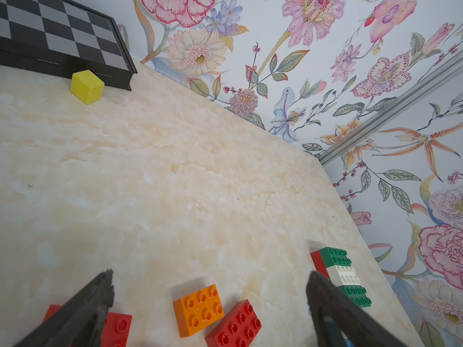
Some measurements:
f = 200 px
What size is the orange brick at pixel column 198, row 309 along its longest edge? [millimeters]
50 millimeters
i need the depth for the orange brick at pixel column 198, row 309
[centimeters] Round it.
21 centimeters
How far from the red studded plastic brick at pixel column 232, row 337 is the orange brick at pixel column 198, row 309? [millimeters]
47 millimeters
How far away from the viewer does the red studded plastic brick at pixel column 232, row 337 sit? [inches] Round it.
8 inches
